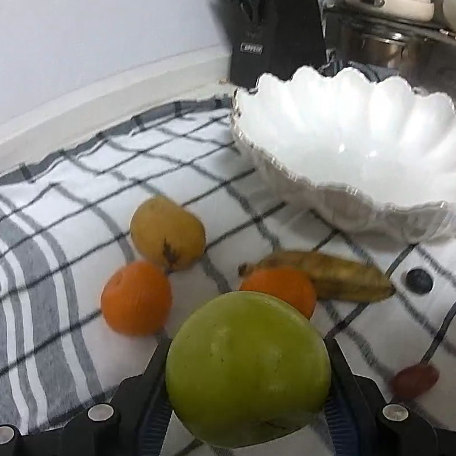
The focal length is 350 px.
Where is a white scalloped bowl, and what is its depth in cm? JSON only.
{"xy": [384, 158], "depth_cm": 35.8}
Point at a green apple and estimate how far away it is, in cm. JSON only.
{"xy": [246, 362], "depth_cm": 8.1}
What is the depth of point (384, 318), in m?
0.221
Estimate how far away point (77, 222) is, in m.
0.294
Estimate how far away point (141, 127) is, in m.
0.410
